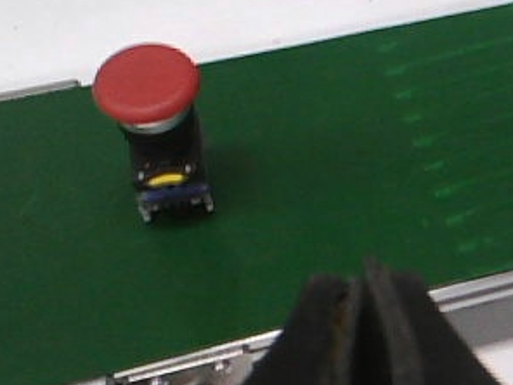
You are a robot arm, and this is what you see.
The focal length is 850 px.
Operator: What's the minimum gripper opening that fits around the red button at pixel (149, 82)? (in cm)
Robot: I'd say 3.8 cm.
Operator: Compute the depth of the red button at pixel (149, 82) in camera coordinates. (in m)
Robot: 0.318 m or so.
